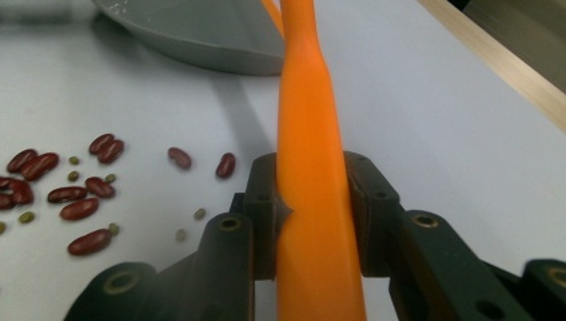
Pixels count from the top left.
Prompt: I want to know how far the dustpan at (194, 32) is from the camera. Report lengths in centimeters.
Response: roughly 23.4 cm

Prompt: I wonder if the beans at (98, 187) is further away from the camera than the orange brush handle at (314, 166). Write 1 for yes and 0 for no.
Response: 1

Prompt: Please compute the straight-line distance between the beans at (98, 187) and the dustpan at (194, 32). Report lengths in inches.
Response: roughly 5.9 in

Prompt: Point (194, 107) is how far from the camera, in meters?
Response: roughly 0.187 m

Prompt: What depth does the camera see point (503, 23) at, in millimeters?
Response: roughly 1151 mm

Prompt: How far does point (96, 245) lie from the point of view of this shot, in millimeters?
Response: roughly 125 mm

